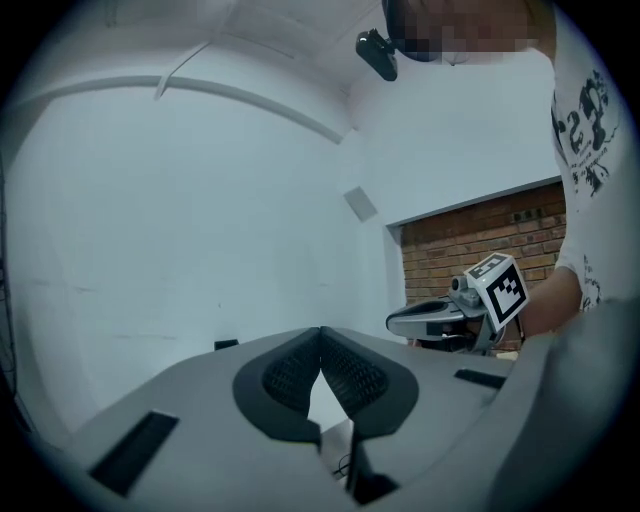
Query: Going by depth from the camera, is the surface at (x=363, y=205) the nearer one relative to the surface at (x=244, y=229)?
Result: No
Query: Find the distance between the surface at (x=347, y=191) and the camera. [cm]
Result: Depth: 107.1 cm.
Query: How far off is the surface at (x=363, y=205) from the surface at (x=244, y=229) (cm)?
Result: Roughly 78.4 cm in a straight line.
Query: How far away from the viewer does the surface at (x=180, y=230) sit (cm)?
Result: The depth is 45.0 cm.
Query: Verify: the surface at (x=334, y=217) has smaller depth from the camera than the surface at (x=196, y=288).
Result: No
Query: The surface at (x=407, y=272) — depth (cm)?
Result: About 99.6 cm from the camera.
